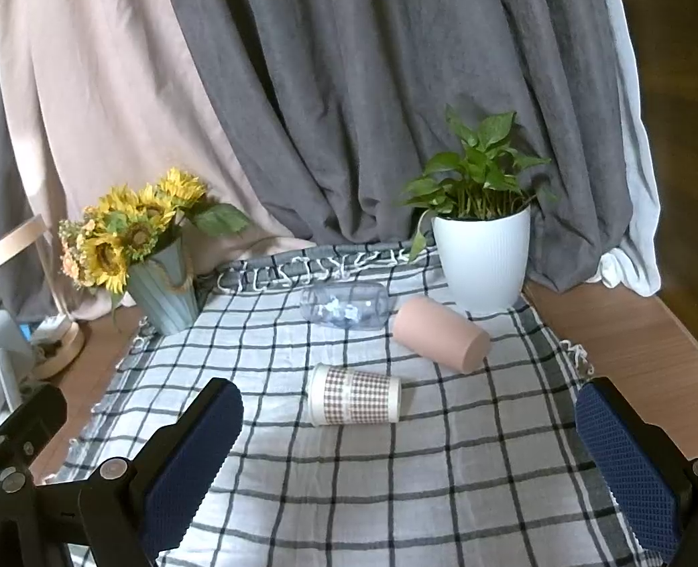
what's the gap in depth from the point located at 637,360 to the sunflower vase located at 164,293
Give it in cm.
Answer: Around 25.5 cm
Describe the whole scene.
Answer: A checked cloth with a fringed edge is spread over a wooden surface, with three cup-like containers lying on their sides on it. A bunch of yellow flowers stands on the left and a leafy green plant in a white pot stands on the right. Pink and grey curtains hang behind, and the gripper's dark fingers show at the bottom corners.
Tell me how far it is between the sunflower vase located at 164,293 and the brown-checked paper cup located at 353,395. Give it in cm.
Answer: Around 42.1 cm
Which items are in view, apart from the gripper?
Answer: Sunflowers, potted plant, three cup-like containers, cloth, curtains
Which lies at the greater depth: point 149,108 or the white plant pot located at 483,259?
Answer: Point 149,108
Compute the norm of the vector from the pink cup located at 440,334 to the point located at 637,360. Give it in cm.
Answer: Around 25.6 cm
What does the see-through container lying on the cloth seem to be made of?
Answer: Clear plastic
